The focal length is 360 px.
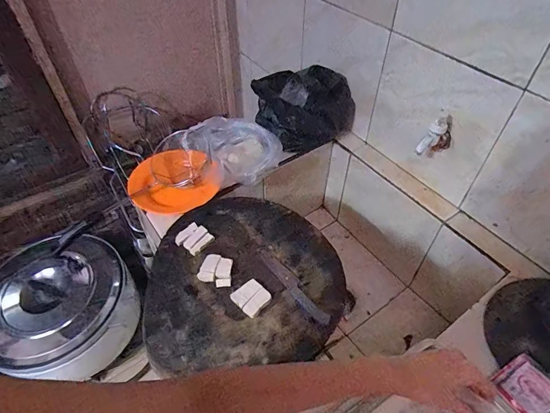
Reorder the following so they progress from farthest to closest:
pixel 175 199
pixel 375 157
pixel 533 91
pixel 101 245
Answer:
pixel 101 245 → pixel 375 157 → pixel 175 199 → pixel 533 91

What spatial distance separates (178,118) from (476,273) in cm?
114.7

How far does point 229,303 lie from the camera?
0.61m

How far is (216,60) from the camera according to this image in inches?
54.39

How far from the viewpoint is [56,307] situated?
3.682 ft

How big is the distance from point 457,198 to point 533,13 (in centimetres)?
37.7

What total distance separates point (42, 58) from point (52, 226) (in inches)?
23.17

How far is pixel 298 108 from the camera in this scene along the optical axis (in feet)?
2.83

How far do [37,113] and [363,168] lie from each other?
104.9cm

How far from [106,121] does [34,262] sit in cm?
53.2

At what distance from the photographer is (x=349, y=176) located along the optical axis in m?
1.06

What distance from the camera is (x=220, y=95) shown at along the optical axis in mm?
1500

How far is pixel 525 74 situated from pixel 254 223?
53.8cm

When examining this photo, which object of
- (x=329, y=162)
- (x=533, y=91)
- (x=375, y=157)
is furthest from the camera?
(x=329, y=162)

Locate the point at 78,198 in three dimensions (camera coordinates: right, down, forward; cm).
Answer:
(-70.7, -2.8, 130.7)

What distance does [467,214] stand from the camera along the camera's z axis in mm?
805

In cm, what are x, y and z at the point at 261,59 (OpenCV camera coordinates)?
(-4.7, -53.5, 132.3)

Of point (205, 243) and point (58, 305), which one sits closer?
point (205, 243)

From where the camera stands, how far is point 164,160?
89.9 centimetres

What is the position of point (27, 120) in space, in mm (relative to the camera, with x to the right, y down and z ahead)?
(-801, -278, 1174)

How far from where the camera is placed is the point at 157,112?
1.34 m

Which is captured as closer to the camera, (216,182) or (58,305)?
(216,182)

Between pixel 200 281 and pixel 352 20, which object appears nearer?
pixel 200 281
